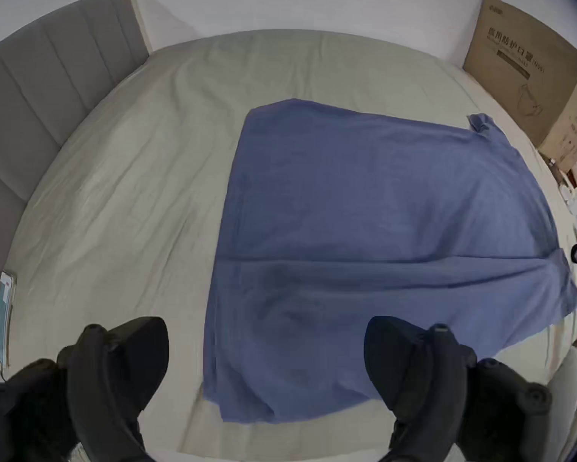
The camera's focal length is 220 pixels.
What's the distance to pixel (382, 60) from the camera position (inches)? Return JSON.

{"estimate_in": 17.9}

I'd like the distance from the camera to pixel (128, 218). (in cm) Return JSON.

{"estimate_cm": 20.7}

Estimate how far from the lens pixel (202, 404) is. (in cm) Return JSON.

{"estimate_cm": 13.1}

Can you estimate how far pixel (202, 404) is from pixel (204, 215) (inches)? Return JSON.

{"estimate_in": 7.1}

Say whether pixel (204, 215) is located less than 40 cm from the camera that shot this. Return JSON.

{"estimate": true}

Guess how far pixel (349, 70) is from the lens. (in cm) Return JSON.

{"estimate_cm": 39.0}

